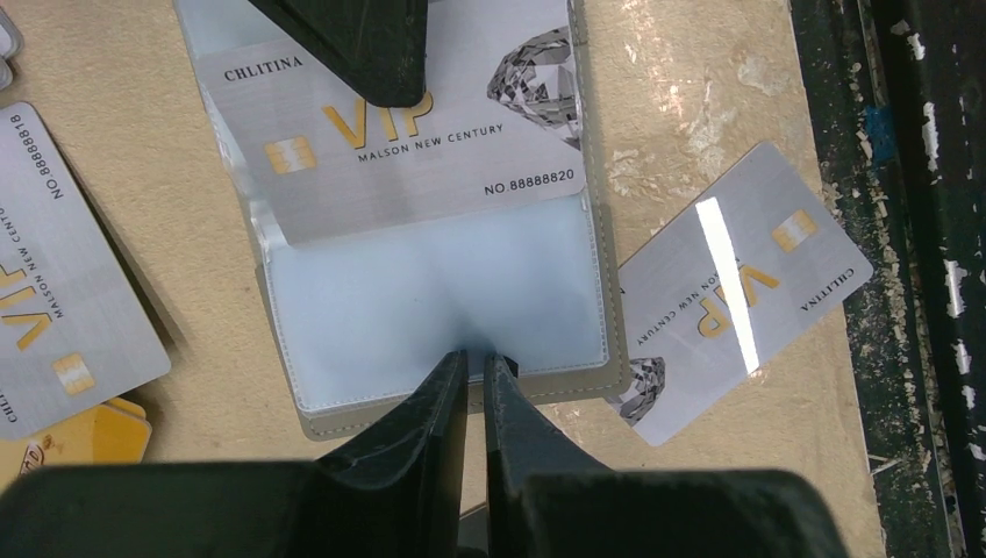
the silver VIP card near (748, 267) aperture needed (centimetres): 7.0
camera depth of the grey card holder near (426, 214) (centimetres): 13.9
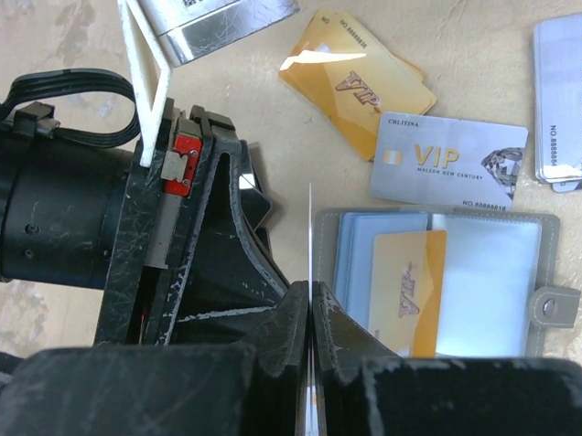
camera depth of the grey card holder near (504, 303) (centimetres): 24.3
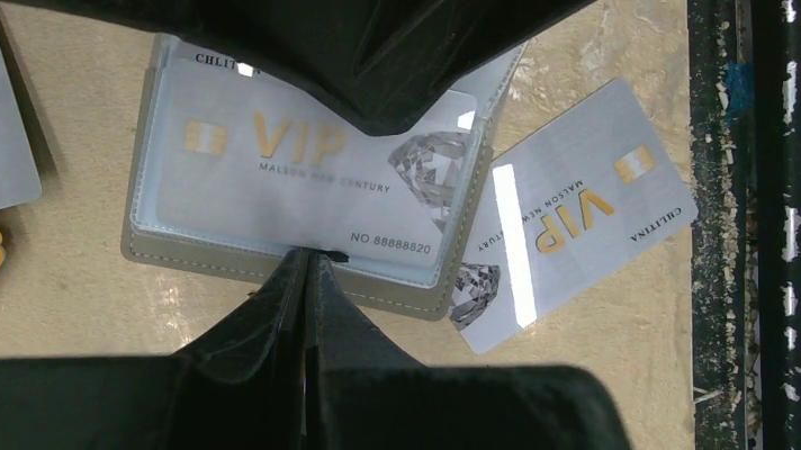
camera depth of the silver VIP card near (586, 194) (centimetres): 15.3
